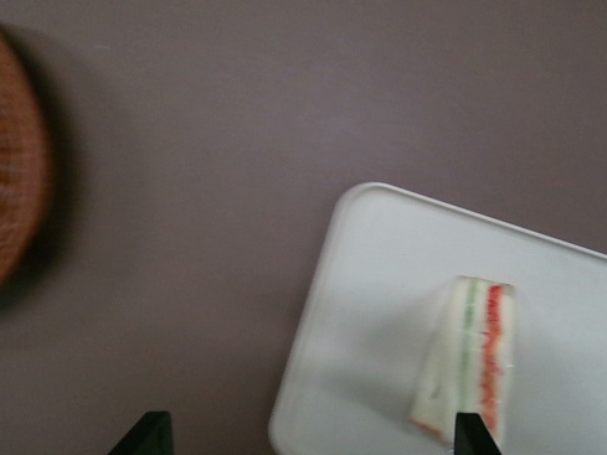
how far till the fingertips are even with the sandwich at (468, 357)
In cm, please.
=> 25.0
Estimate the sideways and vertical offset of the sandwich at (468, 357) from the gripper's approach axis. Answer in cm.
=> right: 11.5 and down: 7.2
